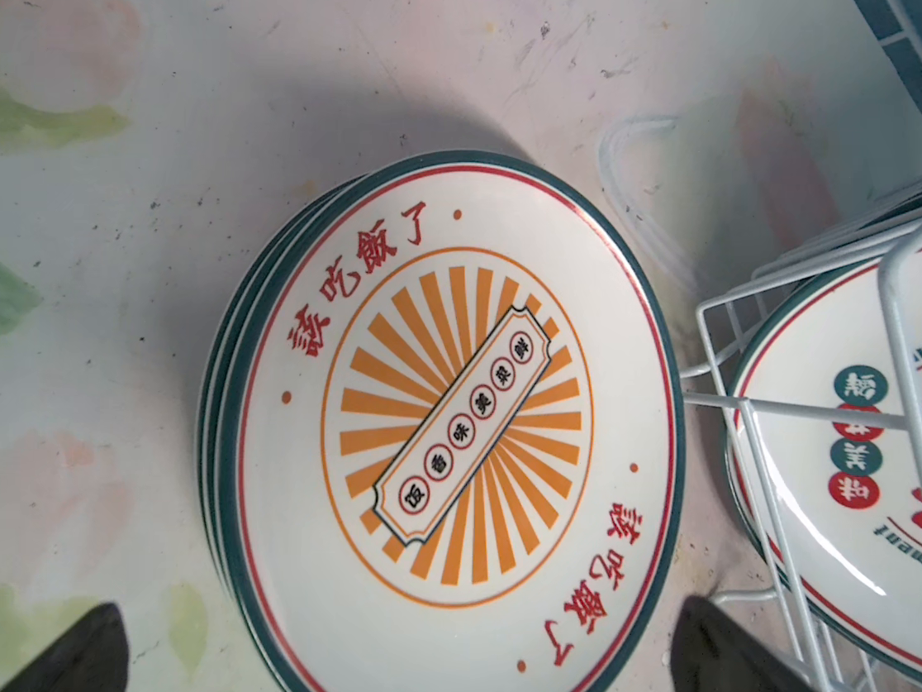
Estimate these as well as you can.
<question>whats the distance to the plate at (491, 324) from the gripper fingers
Measure in cm. Format: JSON</question>
<answer>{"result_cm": 12.0}</answer>
